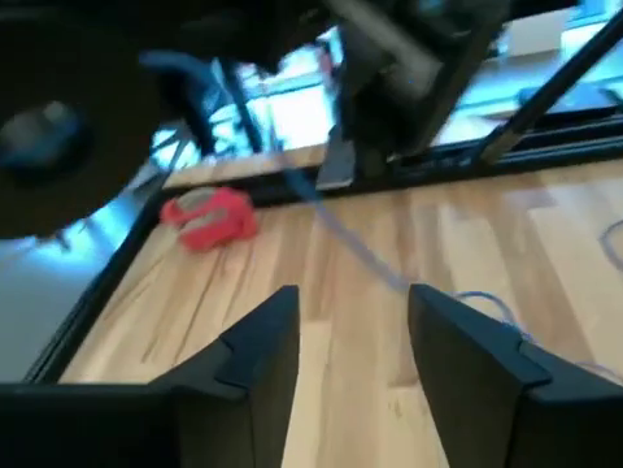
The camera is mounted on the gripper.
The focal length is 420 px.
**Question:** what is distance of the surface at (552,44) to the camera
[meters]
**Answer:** 2.661 m

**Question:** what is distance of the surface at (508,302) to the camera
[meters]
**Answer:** 0.400 m

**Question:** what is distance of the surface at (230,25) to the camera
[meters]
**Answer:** 0.139 m

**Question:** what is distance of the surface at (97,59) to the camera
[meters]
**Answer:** 0.109 m

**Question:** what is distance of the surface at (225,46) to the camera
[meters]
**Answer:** 0.143 m

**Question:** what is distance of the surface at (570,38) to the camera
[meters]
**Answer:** 2.670 m

